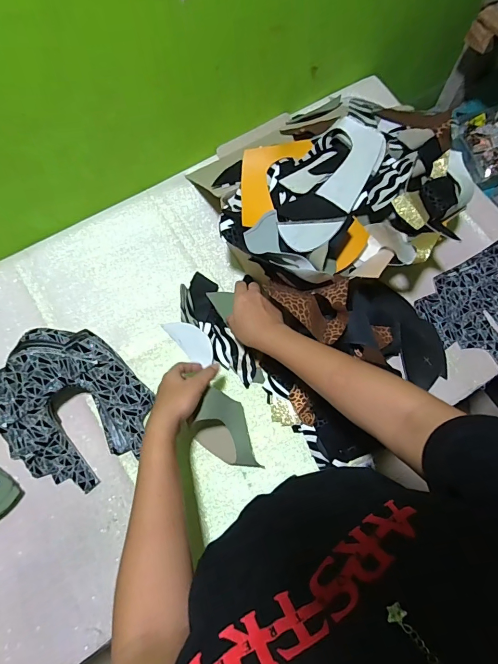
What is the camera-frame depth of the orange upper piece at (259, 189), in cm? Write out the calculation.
Edge pixels: (303, 140), (248, 228)
Physical size across the view ≈ 15.4 cm
Size in the image = √((303 - 248)² + (228 - 140)²) = 104 px
Focal length ≈ 380 px
Depth = focal length × physical size / size in the image = 380 × 15.4 / 104 = 56.3 cm
